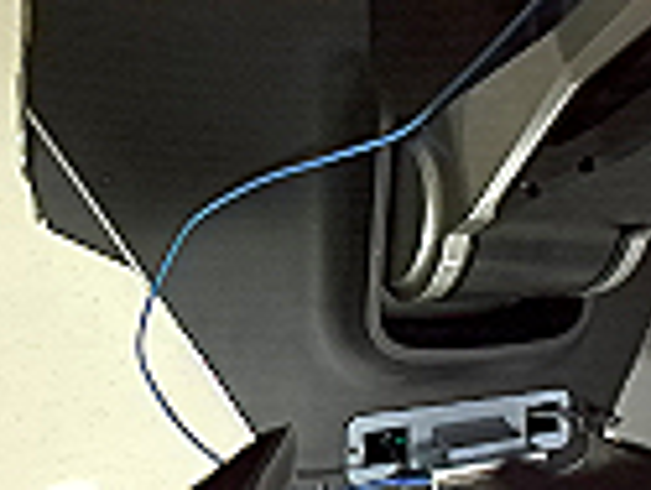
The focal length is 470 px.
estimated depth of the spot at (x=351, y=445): 358 millimetres
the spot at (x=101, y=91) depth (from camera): 316 millimetres
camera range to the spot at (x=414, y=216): 301 millimetres
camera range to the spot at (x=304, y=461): 350 millimetres
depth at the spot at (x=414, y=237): 300 millimetres
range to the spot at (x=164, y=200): 322 millimetres
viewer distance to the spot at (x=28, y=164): 327 millimetres
